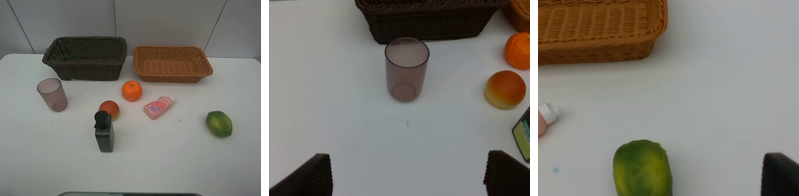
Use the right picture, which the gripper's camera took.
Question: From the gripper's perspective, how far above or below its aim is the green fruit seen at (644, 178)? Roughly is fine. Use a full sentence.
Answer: The gripper-frame vertical offset from the gripper line to the green fruit seen at (644, 178) comes out to 15 centimeters down.

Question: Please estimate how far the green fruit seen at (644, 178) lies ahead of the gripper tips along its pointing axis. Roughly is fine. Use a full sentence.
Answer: The fingertips would draw level with the green fruit seen at (644, 178) after a forward move of 19 centimeters.

